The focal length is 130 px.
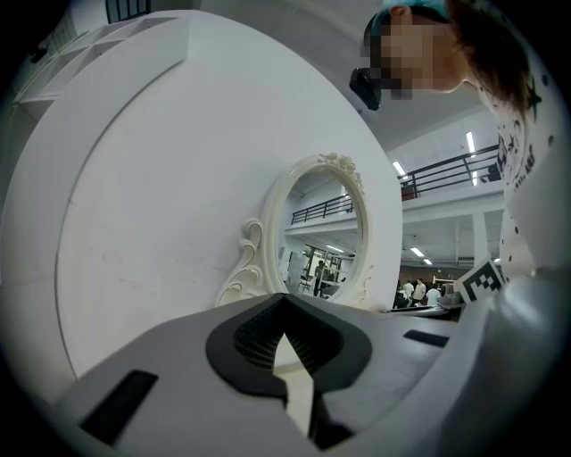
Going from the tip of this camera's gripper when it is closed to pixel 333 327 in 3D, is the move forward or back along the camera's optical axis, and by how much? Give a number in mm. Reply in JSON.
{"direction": "back", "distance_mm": 54}

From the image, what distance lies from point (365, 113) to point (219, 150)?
4.900m

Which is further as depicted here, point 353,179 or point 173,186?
point 353,179

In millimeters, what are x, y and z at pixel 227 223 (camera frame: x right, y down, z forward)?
(-173, -18, 382)

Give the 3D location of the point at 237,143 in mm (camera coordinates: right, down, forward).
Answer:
(-165, -301, 407)

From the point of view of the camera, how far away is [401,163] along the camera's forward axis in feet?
10.660

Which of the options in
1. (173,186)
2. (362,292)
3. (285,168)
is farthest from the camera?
(362,292)

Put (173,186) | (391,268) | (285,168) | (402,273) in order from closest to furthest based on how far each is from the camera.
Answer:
(173,186), (285,168), (391,268), (402,273)

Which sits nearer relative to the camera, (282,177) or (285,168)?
(282,177)

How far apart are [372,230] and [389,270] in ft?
1.388

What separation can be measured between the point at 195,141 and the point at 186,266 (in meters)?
0.396

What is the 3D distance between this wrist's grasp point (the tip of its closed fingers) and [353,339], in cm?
6.8

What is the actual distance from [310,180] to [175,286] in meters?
0.572

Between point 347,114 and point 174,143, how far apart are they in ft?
3.521

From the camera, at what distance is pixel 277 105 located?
1.604ft

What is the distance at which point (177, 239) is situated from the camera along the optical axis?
32.0 cm

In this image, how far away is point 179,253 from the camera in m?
0.320

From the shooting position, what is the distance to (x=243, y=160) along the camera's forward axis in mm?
412

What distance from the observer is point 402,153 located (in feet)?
9.848

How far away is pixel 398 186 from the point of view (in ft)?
3.373

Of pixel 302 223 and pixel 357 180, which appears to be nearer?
pixel 302 223

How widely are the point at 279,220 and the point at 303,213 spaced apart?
0.347ft

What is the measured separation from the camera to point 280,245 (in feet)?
1.390

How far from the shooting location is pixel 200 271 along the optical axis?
0.340m

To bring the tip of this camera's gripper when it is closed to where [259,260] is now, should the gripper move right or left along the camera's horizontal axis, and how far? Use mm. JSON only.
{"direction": "left", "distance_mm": 81}

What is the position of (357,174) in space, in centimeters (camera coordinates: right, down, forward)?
(34.2, -26.3, 57.0)

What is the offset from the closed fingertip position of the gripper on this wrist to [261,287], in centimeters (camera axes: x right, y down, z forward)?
(-7.5, 11.3, 25.5)
